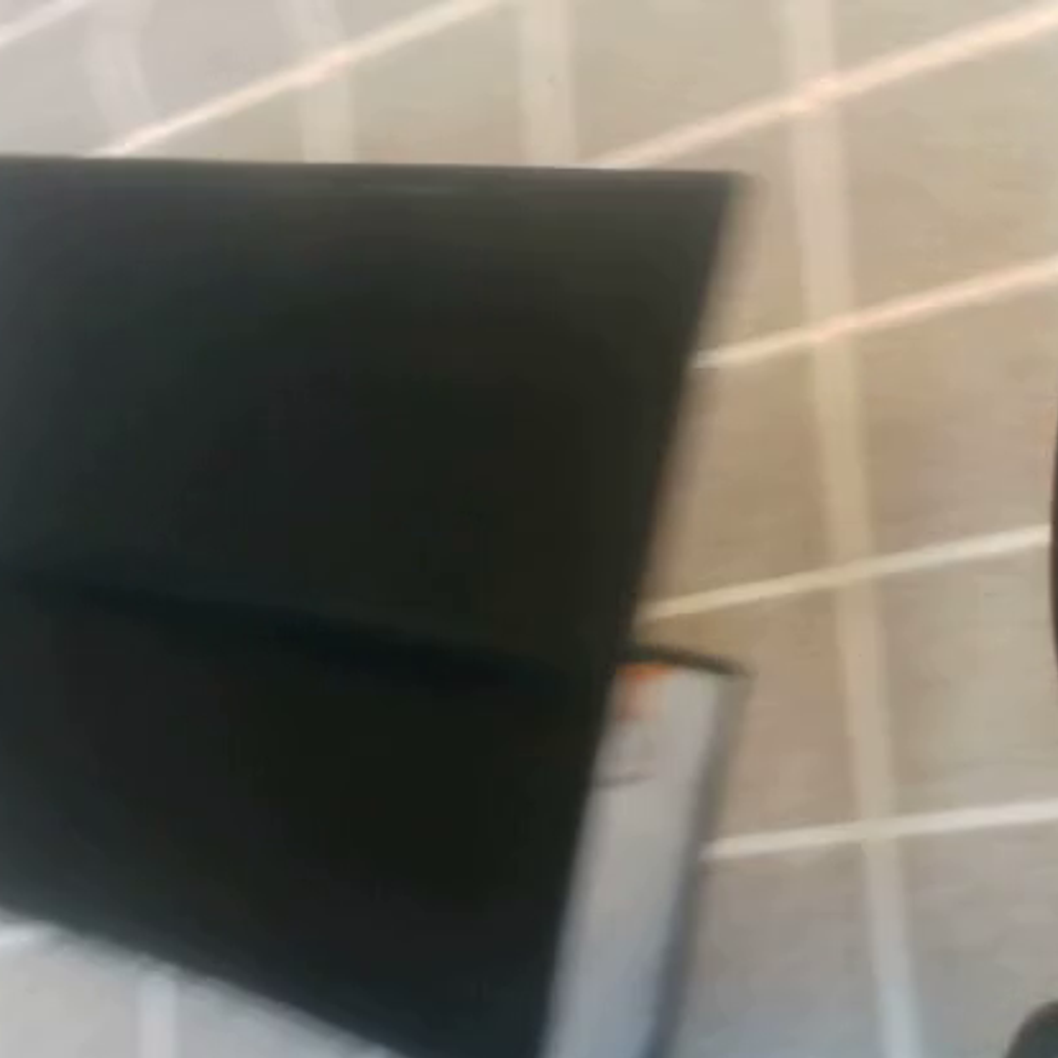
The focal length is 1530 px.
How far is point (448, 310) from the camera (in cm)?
23.4
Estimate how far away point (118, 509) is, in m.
0.263
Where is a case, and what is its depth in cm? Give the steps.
Pixel: (277, 589)
Edge pixels: (171, 962), (345, 168)
Size in pixels = √((345 - 171)² + (962 - 168)²) = 813 px
Real size ≈ 13.1 cm
Depth = focal length × real size / size in pixels = 1530 × 13.1 / 813 = 24.7 cm
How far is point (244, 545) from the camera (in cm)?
24.8
